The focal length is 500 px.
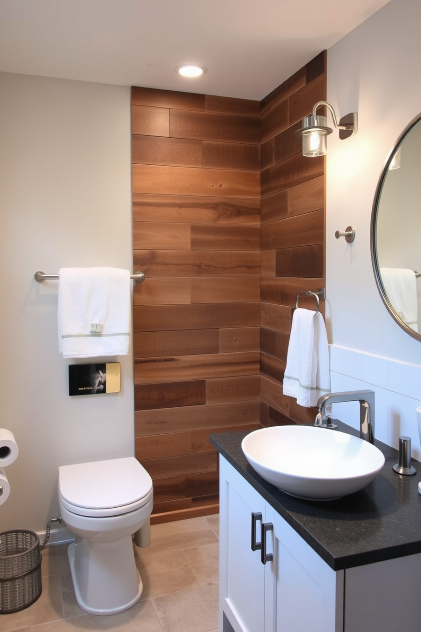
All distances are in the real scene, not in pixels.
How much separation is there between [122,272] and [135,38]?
1.02 metres

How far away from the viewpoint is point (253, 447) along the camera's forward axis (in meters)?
1.59

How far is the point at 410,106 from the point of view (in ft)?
5.44

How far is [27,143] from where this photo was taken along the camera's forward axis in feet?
7.89

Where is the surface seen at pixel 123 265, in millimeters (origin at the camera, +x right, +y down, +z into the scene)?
(-452, -264, 2594)

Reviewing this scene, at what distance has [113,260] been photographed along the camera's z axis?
257cm

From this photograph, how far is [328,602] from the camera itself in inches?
44.6

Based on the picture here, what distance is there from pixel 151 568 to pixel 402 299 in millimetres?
1662

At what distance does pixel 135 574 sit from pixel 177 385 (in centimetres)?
94

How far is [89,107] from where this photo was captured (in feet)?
8.19

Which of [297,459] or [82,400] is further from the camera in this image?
[82,400]

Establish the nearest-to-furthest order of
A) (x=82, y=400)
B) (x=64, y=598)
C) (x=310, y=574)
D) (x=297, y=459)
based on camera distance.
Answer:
(x=310, y=574), (x=297, y=459), (x=64, y=598), (x=82, y=400)

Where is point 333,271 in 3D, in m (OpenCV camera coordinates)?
(0.52, -0.19, 2.12)

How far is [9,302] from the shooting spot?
2.41m

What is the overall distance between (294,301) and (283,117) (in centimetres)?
93

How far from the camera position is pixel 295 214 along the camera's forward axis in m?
2.40

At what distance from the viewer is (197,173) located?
8.79 feet

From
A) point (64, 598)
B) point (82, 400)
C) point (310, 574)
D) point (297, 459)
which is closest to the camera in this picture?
point (310, 574)

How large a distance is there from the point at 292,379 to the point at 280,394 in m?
0.37

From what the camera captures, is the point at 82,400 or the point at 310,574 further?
the point at 82,400

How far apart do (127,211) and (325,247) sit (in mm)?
1054

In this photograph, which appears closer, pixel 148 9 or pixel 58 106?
pixel 148 9

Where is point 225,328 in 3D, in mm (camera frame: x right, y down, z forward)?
(86, 72, 2789)
